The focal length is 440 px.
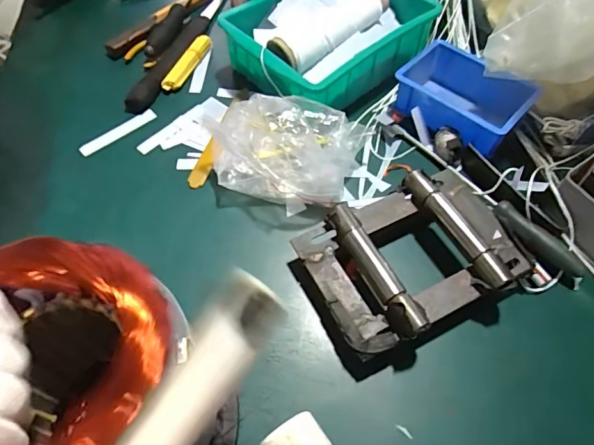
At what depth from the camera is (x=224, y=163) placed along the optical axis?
0.481 m

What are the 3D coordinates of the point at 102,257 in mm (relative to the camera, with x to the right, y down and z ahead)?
(-113, 21, 257)

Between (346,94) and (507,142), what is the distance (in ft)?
0.673

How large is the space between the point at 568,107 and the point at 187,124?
448mm

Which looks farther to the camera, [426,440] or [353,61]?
[353,61]

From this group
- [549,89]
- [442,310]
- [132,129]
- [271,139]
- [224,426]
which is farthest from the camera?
[132,129]

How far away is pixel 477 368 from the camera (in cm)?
39.5

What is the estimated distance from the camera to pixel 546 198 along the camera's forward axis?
0.462 m

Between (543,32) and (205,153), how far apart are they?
0.388 m

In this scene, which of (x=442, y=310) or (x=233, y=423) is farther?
(x=442, y=310)

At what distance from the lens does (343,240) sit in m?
0.418

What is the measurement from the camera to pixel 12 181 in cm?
49.8

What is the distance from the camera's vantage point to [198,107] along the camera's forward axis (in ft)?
1.838

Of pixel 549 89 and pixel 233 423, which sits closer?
pixel 233 423

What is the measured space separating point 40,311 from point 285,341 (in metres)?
0.208

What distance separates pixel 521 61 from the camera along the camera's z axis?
49.3 cm

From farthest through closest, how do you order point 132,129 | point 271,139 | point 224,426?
point 132,129 → point 271,139 → point 224,426

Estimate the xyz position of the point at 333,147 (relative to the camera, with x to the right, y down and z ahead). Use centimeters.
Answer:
(4.0, -8.2, 48.4)

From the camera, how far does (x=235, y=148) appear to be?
0.450m

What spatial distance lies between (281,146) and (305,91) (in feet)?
0.272

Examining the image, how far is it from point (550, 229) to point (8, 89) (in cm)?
67.3

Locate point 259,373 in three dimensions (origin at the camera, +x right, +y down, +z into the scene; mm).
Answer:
(-33, 134, 392)

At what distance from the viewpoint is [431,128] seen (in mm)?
536
